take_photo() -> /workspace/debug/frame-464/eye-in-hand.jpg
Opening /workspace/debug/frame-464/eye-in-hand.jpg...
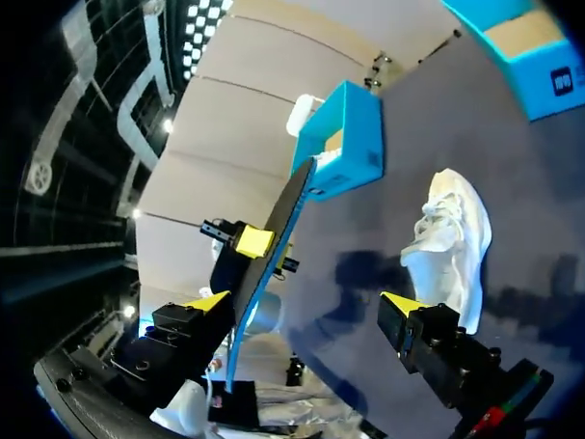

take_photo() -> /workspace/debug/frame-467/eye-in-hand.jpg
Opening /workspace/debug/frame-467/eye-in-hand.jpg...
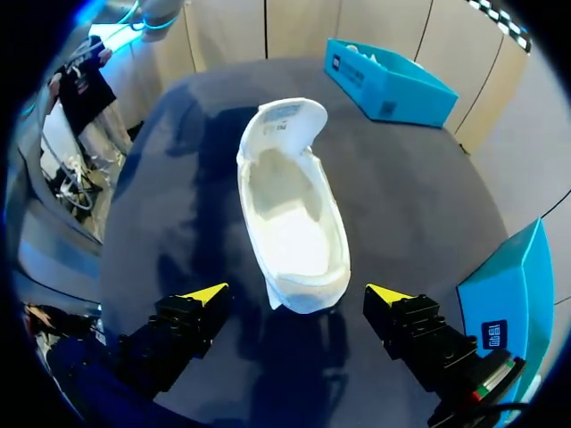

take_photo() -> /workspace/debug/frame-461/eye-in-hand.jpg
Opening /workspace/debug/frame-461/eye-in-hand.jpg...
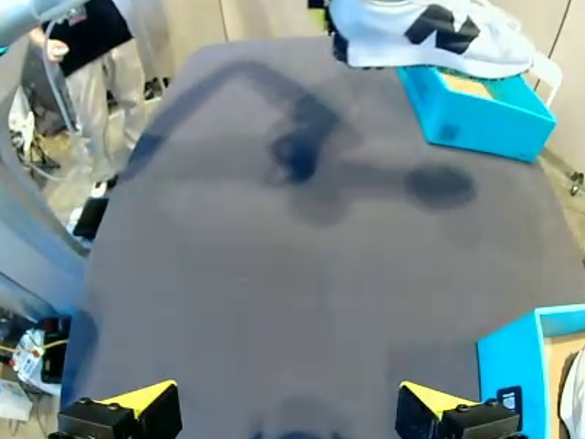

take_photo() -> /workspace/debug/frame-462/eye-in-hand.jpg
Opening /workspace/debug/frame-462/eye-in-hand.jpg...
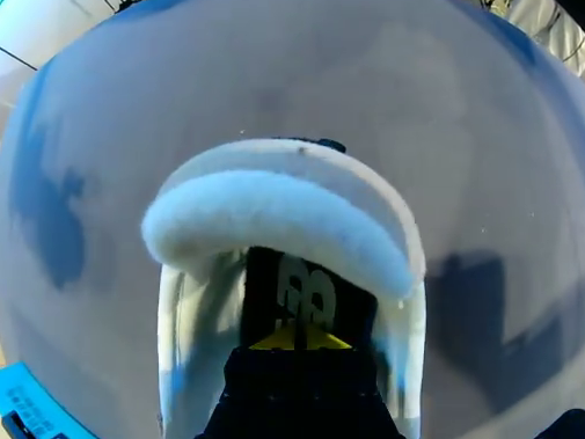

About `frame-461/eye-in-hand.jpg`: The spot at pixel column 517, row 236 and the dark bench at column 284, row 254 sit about 43.2 cm from each other.
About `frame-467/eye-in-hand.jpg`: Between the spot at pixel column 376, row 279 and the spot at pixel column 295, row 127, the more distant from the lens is the spot at pixel column 376, row 279.
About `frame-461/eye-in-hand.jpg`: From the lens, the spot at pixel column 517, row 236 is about 45.6 cm away.
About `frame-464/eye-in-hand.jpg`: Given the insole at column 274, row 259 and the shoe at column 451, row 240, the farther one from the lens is the shoe.
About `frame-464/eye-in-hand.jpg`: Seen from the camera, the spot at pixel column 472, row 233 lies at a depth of 20.2 cm.
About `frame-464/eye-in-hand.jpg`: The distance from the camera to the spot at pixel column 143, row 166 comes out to 465.6 cm.
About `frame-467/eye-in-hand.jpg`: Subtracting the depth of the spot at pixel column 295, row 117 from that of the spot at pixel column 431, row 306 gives -8.0 cm.
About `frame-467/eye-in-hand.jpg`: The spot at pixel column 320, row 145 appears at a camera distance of 33.3 cm.
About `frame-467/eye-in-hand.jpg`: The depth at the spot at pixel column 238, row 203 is 27.2 cm.
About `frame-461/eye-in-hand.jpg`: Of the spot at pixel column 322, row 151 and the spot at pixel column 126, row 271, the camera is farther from the spot at pixel column 322, row 151.
